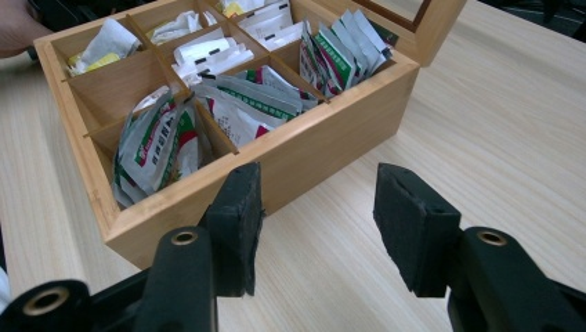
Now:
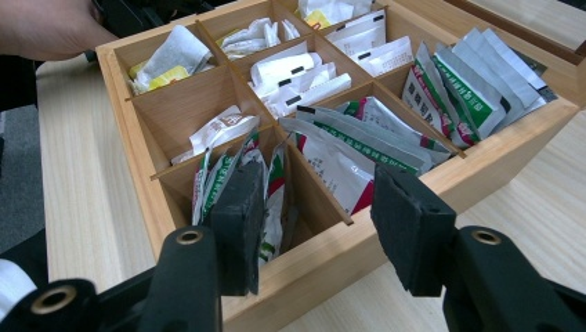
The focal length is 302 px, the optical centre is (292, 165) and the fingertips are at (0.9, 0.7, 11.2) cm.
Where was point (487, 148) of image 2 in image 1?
[347, 96]
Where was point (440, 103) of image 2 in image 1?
[315, 66]
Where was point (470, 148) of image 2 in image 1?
[334, 97]
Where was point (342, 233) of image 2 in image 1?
[230, 159]
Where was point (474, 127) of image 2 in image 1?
[340, 82]
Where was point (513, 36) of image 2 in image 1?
[376, 15]
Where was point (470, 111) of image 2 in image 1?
[339, 71]
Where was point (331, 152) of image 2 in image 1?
[232, 109]
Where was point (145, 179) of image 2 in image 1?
[79, 138]
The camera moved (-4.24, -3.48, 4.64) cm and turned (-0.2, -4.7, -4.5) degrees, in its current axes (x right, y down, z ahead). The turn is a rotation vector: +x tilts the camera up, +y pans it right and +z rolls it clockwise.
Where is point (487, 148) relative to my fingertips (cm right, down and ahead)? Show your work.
Match in image 1: (347, 96)
Lens distortion: small
With the camera's turn undone = (347, 96) rotated by (0.2, 4.7, 4.5) degrees = (379, 99)
Disparity in x = 379 - 487 = -108 px
Pixels from centre = 379 - 292 = 87 px
Depth = (focal length × move right - pixels from centre × move ahead) / disparity = (302 × (-4.24) - 87 × 4.64) / (-108) = (-1280.48 - 403.68) / (-108) = -1684.16 / (-108) = 15.6 cm
Right of the camera = (x - centre x) × depth / focal length = (487 - 292) × 15.6 / 302 = 10.1 cm
Down from the camera = (y - centre y) × depth / focal length = (148 - 165) × 15.6 / 302 = -0.9 cm
From the fingertips = (right, down, depth) - fingertips = (10.1, -0.9, 15.6) - (0.9, 0.7, 11.2) = (9.2, -1.6, 4.4) cm
Would closing now pinch that exact spot? no
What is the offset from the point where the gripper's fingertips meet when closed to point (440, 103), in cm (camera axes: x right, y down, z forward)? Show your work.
Match in image 1: (315, 66)
Lens distortion: small
With the camera's turn undone = (315, 66) rotated by (0.2, 4.7, 4.5) degrees = (348, 67)
Disparity in x = 348 - 440 = -92 px
Pixels from centre = 348 - 292 = 56 px
Depth = (focal length × move right - pixels from centre × move ahead) / disparity = (302 × (-4.24) - 56 × 4.64) / (-92) = (-1280.48 - 259.84) / (-92) = -1540.32 / (-92) = 16.7 cm
Right of the camera = (x - centre x) × depth / focal length = (440 - 292) × 16.7 / 302 = 8.2 cm
Down from the camera = (y - centre y) × depth / focal length = (103 - 165) × 16.7 / 302 = -3.4 cm
From the fingertips = (right, down, depth) - fingertips = (8.2, -3.4, 16.7) - (0.9, 0.7, 11.2) = (7.3, -4.1, 5.5) cm
Would closing now pinch that exact spot? no
